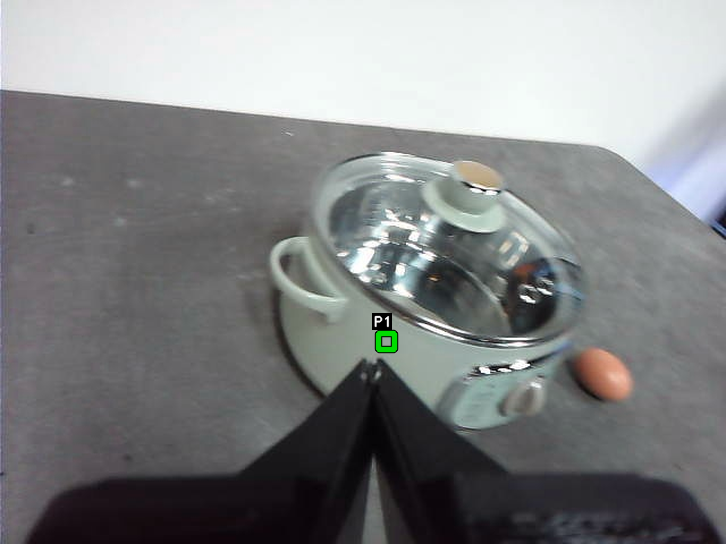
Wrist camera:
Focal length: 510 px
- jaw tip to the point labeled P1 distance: 216 millimeters
